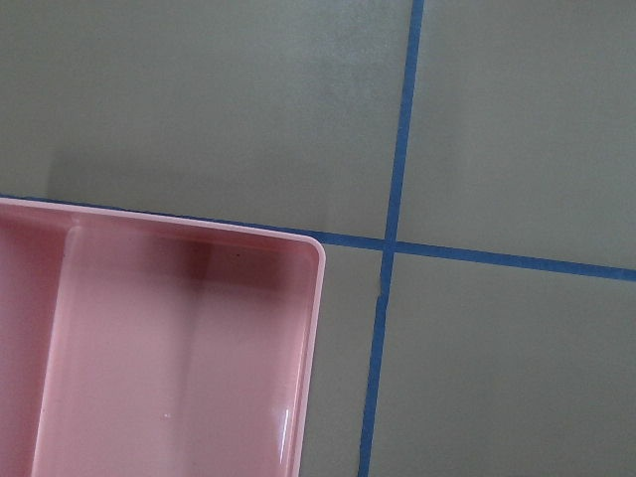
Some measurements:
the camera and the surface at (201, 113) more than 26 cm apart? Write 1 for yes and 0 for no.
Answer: 1
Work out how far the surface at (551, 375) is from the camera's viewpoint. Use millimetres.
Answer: 401
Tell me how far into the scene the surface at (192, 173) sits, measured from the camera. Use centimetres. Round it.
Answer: 41
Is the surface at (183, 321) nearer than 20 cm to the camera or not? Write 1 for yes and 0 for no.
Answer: 0
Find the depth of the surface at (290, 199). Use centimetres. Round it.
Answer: 41
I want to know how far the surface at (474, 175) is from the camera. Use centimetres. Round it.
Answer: 41
